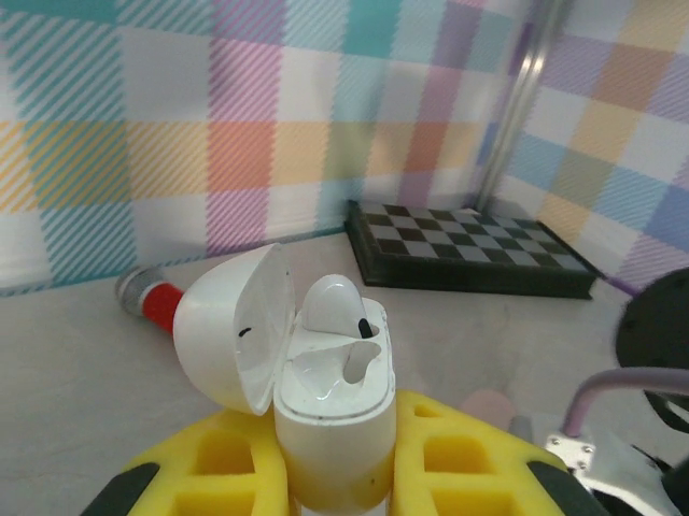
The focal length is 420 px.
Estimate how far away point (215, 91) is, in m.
0.468
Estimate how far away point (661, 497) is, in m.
0.211
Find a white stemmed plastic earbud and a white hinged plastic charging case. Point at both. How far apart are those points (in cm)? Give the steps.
White stemmed plastic earbud: pixel (334, 305), depth ≈ 8.5 cm
White hinged plastic charging case: pixel (248, 352), depth ≈ 6.6 cm
Difference in the image plane ≈ 1.4 cm
Depth difference = 8.5 - 6.6 = 1.9 cm
Distance = √(difference in the image plane² + depth difference²) = √(1.4² + 1.9²) = 2.4 cm
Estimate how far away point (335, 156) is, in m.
0.619
